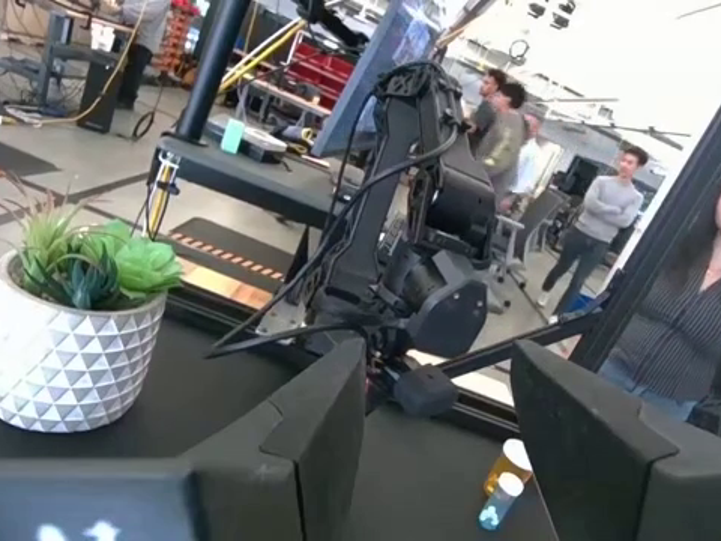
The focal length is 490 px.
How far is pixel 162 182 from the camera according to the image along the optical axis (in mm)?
994

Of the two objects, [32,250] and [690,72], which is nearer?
[32,250]

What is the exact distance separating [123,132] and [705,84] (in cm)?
470.0

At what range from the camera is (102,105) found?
3961mm

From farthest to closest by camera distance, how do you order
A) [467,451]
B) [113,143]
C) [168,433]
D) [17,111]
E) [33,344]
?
[113,143]
[17,111]
[467,451]
[168,433]
[33,344]

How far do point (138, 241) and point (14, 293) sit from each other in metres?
0.11

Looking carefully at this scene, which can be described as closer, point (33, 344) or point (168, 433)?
point (33, 344)

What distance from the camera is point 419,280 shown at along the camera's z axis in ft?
1.34

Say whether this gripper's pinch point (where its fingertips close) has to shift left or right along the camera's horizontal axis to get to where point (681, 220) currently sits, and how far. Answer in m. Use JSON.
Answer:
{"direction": "right", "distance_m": 0.372}

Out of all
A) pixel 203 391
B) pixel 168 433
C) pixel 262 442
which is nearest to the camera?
pixel 262 442

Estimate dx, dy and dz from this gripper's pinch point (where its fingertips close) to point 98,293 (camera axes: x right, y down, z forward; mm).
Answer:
(-229, -1, 300)

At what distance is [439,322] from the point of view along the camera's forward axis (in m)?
0.39

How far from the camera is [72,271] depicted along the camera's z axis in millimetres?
399

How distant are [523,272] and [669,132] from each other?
161.2 cm

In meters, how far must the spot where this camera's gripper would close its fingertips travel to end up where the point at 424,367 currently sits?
0.38

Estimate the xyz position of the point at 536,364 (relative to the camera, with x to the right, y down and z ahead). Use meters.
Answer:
(0.033, 0.018, 0.089)

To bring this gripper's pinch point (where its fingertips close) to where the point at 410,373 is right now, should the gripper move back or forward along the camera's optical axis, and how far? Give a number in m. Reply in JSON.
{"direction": "forward", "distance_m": 0.353}

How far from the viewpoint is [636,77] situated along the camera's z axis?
375.1cm

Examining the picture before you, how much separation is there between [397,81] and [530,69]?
12.948 ft

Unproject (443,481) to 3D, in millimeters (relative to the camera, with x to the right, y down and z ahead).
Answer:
(99, 248, 562)

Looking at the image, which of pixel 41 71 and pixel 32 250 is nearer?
pixel 32 250

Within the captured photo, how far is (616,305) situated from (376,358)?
1.157ft

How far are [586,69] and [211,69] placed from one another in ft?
12.69

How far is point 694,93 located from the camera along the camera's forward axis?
3596 mm

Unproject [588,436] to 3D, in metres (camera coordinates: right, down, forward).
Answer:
(0.034, 0.024, 0.069)

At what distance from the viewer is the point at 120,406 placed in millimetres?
464

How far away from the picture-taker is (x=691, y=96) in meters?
3.61
